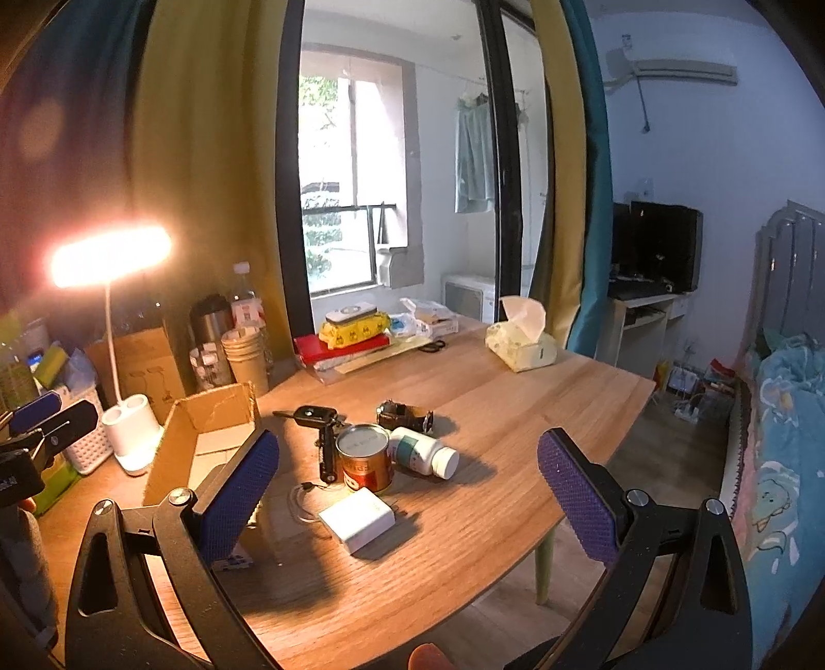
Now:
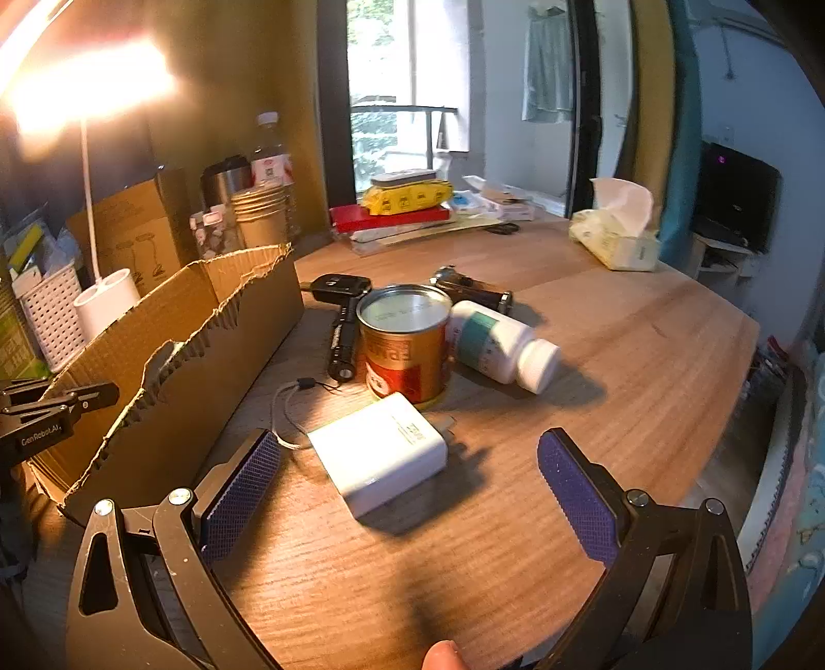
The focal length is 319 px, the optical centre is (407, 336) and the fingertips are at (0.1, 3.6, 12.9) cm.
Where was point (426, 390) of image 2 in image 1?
[380, 484]
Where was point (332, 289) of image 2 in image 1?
[310, 418]
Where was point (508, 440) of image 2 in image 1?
[431, 507]
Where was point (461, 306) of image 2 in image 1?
[396, 432]
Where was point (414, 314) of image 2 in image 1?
[368, 444]
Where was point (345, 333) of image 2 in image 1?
[326, 452]
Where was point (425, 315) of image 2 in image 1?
[374, 444]
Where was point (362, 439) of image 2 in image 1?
[348, 513]
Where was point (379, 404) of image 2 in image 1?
[354, 494]
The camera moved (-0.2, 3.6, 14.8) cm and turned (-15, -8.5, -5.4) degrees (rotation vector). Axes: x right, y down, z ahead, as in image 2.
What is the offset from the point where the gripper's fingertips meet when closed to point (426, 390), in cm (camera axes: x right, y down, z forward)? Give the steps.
In image 1: (380, 484)
Lens distortion: small
Corrected for the turn = (380, 484) rotated by (15, 8.5, 5.4) degrees = (419, 391)
Shift in x = 419 − 426 = -7 px, too small to triangulate
Depth by eye ≈ 19.1 cm
Right of the camera = (x − centre x) × depth / focal length = (426 − 407) × 19.1 / 319 = 1.1 cm
Down from the camera = (y − centre y) × depth / focal length = (390 − 336) × 19.1 / 319 = 3.2 cm
Offset = (right, down, depth) − fingertips = (1.1, 3.2, 19.1) − (0.1, 3.6, 12.9) = (1.0, -0.4, 6.2) cm
Is that point where the fingertips would close? no
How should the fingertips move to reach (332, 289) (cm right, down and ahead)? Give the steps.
In image 1: (310, 418)
Lens distortion: too large to triangulate
Depth by eye ≈ 30.8 cm
Right of the camera ≈ -7.5 cm
Down from the camera ≈ -4.7 cm
Offset = (right, down, depth) − fingertips = (-7.5, -4.7, 30.8) − (0.1, 3.6, 12.9) = (-7.6, -8.3, 17.9) cm
Is that point where the fingertips would close? no
